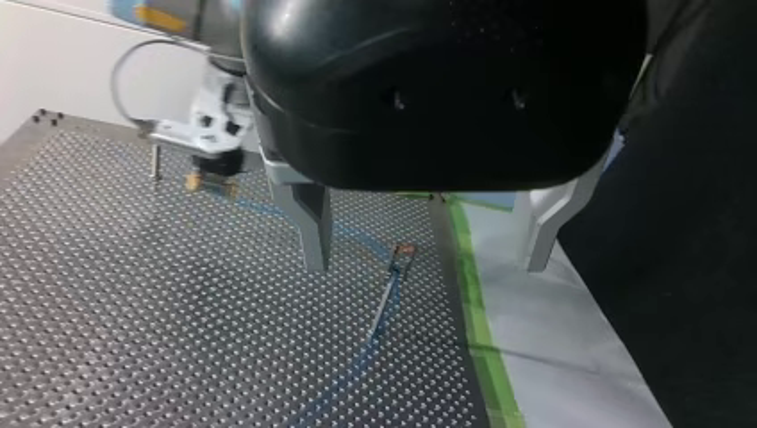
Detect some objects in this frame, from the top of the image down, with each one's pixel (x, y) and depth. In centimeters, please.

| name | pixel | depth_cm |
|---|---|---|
| blue cable with connector | [390, 304] | 86.0 |
| green tape | [502, 409] | 74.9 |

